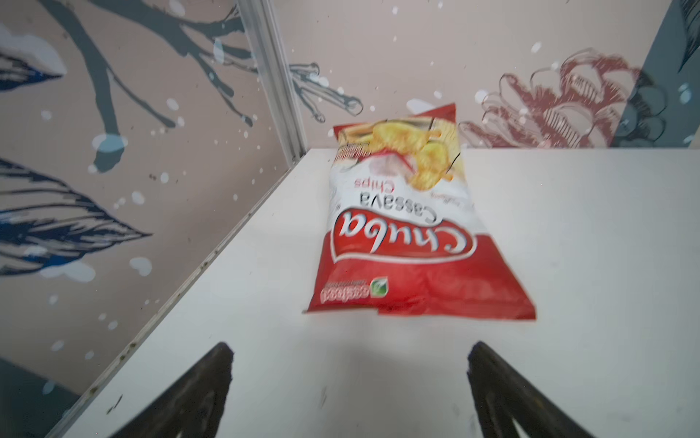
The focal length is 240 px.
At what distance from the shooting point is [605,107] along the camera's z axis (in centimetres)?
36.1

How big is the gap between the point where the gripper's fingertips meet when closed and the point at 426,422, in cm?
11.2

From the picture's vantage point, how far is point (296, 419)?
17.0 centimetres

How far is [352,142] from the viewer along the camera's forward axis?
1.007ft

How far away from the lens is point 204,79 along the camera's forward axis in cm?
35.6

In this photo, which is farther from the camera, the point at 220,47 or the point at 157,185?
the point at 220,47

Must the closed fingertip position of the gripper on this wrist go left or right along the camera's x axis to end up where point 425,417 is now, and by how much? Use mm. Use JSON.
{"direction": "right", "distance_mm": 51}

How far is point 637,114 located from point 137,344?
0.726 meters

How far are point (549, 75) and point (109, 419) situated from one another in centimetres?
61.2

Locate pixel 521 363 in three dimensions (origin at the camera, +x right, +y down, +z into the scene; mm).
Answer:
(123, 100, 174)

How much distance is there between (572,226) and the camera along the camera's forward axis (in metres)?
0.257

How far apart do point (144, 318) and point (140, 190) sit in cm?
14.8

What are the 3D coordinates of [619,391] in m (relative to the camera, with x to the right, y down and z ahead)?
(0.171, 0.105, 0.155)

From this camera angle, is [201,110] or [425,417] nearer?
[425,417]

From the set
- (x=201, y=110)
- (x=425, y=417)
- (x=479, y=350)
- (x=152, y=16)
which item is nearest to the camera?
(x=479, y=350)

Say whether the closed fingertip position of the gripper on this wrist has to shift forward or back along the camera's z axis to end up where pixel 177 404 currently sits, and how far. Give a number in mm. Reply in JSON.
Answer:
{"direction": "back", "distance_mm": 27}

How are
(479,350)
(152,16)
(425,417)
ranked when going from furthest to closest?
(152,16)
(425,417)
(479,350)

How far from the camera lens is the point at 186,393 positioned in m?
0.070

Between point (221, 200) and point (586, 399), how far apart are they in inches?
17.76

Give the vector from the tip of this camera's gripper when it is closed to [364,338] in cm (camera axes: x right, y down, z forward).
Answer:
(1.4, 4.6, 11.1)

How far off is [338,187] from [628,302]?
25.9 centimetres

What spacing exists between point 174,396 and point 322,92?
1.614 ft

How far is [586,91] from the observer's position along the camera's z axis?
0.359m

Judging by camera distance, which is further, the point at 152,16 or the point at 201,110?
the point at 201,110

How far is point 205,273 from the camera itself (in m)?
0.289

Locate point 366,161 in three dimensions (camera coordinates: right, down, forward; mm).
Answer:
(20, -54, 279)

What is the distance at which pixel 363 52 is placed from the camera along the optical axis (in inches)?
16.55
